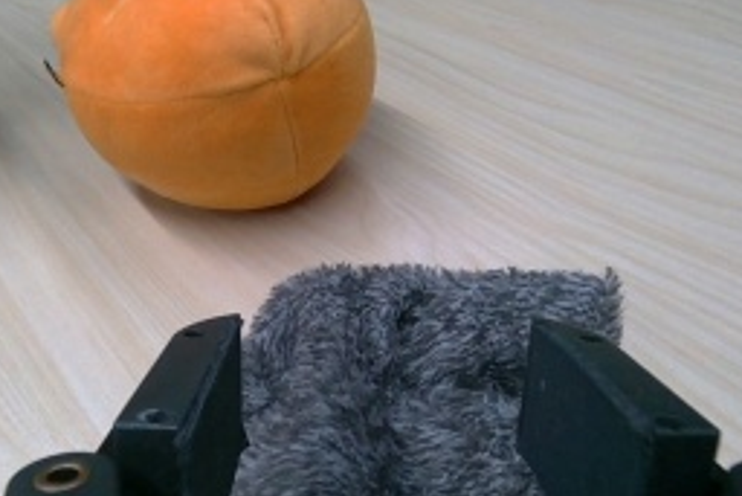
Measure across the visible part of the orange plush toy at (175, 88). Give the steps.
Physical span ≈ 11.8 cm
Endpoints: (65, 88), (372, 88)
Span in the image = 372 − 65 = 307 px
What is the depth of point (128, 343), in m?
0.238
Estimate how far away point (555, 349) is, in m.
0.092
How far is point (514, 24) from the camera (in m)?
0.382
